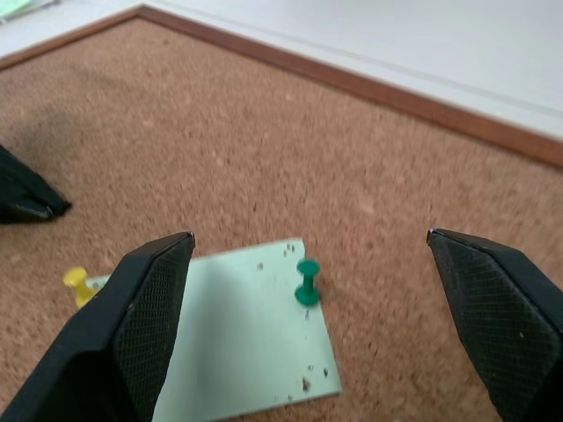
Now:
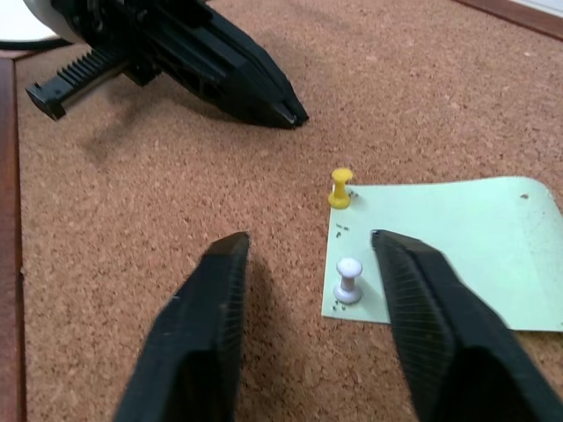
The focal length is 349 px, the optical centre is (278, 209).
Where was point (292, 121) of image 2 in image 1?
[45, 215]
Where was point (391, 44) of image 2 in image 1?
[169, 104]
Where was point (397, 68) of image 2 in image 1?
[171, 129]
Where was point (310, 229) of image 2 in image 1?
hidden
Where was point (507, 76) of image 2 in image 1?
[269, 122]
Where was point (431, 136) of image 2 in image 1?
[193, 200]
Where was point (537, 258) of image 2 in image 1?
[273, 314]
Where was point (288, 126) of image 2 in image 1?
[46, 219]
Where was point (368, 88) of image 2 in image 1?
[139, 157]
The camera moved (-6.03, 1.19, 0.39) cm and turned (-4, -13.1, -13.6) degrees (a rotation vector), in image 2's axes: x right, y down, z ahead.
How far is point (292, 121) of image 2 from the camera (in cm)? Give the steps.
In image 1: (45, 215)
Lens distortion: small
Corrected for the turn = (45, 215) rotated by (4, 13.1, 13.6) degrees = (152, 151)
Disparity in x = 152 − 292 = -140 px
Pixels from centre = 152 − 278 = -126 px
Depth = (focal length × move right − pixels from centre × move ahead) / disparity = (349 × (-6.03) − (-126) × 0.39) / (-140) = (-2104.47 − (-49.14)) / (-140) = -2055.33 / (-140) = 14.7 cm
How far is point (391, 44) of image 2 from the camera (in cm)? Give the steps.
In image 1: (169, 104)
Lens distortion: small
Corrected for the turn = (169, 104) rotated by (4, 13.1, 13.6) degrees = (280, 68)
Disparity in x = 280 − 391 = -111 px
Pixels from centre = 280 − 278 = 2 px
Depth = (focal length × move right − pixels from centre × move ahead) / disparity = (349 × (-6.03) − 2 × 0.39) / (-111) = (-2104.47 − 0.78) / (-111) = -2105.25 / (-111) = 19.0 cm
